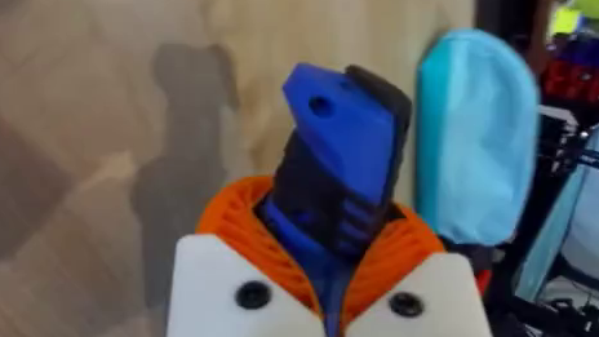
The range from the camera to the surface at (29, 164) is 17.0 cm.
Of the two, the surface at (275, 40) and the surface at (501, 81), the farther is the surface at (501, 81).
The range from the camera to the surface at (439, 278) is 12.9 cm.
